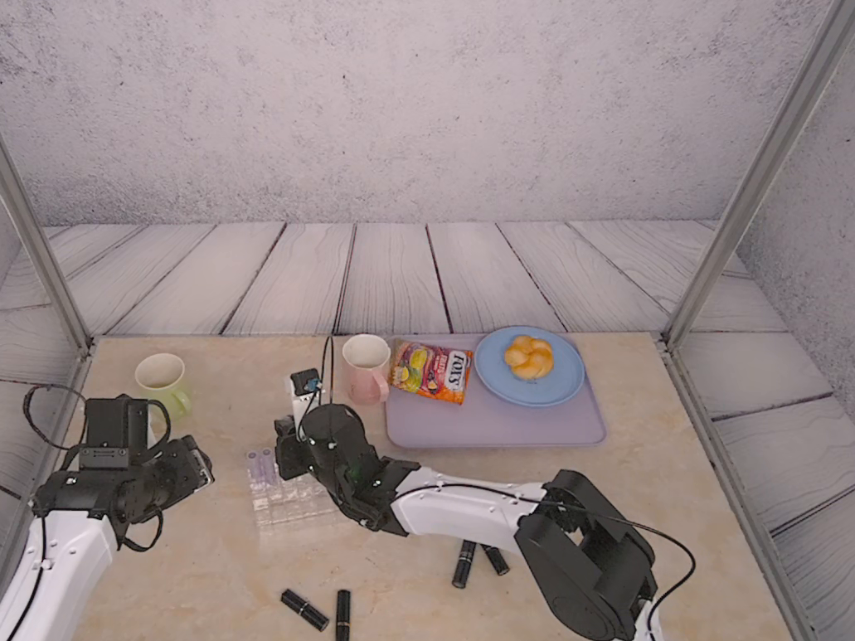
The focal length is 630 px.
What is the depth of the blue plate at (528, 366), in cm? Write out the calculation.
Endpoints: (473, 366), (584, 366)
Real size ≈ 20.3 cm
Apparent size = 584 - 473 = 111 px
Depth = focal length * real size / apparent size = 630 * 20.3 / 111 = 115.2 cm
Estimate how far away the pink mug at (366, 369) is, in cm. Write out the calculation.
Endpoints: (366, 333), (366, 405)
Real size ≈ 12.5 cm
Apparent size = 405 - 333 = 72 px
Depth = focal length * real size / apparent size = 630 * 12.5 / 72 = 109.4 cm
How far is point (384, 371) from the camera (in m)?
1.056
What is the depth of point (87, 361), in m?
1.231
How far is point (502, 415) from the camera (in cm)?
110.5
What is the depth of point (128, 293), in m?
1.194
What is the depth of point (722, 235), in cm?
107.4
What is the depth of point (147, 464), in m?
0.699
